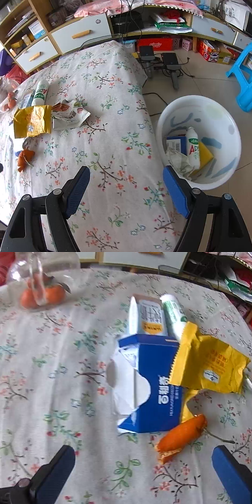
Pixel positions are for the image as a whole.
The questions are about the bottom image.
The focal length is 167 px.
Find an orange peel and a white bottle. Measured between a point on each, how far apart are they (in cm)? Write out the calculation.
Orange peel: at (183, 437), depth ≈ 15.7 cm
White bottle: at (173, 315), depth ≈ 21.8 cm
Gap across the image ≈ 16.2 cm
Depth gap = 21.8 − 15.7 = 6.1 cm
Straight-line distance = √(gap across the image² + depth gap²) = √(16.2² + 6.1²) = 17.3 cm
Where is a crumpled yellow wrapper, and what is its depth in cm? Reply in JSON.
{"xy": [211, 366], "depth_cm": 18.7}
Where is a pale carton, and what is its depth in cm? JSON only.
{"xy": [149, 317], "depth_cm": 20.0}
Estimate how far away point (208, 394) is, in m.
0.213
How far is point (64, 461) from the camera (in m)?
0.089
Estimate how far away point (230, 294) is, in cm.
69.8
